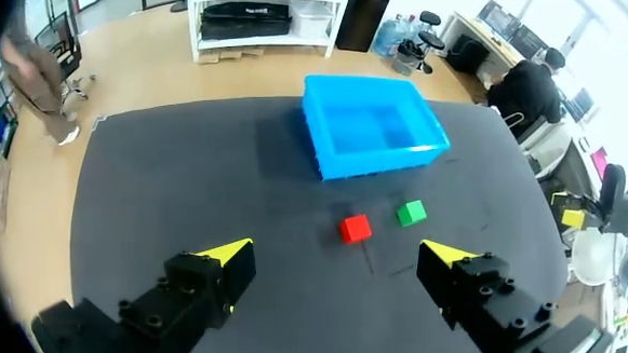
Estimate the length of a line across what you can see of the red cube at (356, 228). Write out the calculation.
Physical span ≈ 3.7 cm
Opposite edges: (342, 233), (369, 224)
Apparent span = √((369 − 342)² + (233 − 224)²) = 28 px
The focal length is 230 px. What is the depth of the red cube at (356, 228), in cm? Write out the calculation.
Distance from the camera = focal length × physical span / apparent span = 230 × 3.7 / 28 = 30.4 cm
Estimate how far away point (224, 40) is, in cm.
138.8
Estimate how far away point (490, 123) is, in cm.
60.4
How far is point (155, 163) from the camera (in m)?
0.269
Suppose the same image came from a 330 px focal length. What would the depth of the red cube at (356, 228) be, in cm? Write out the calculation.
Distance from the camera = focal length × physical span / apparent span = 330 × 3.7 / 28 = 43.6 cm
